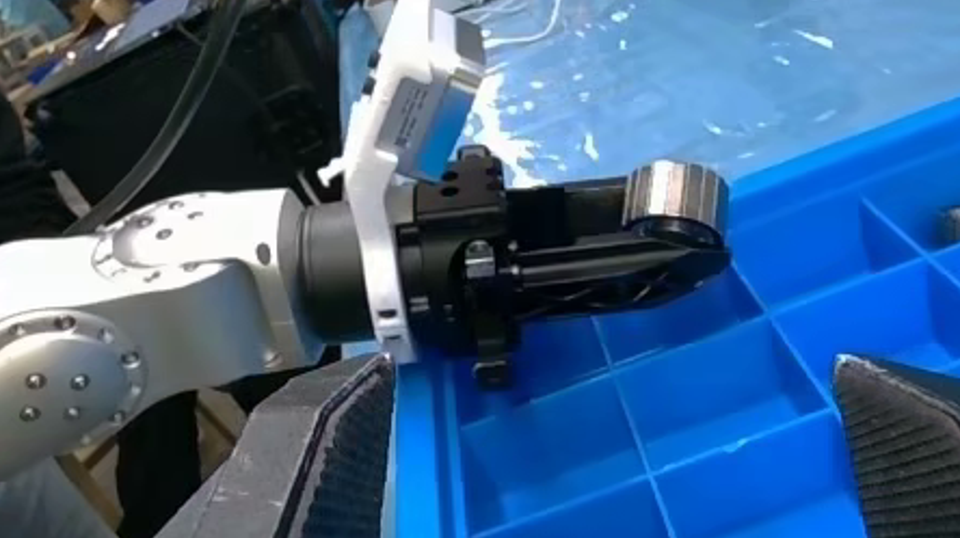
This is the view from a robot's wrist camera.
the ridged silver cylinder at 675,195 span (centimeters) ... 3.2
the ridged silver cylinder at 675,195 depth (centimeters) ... 26.2
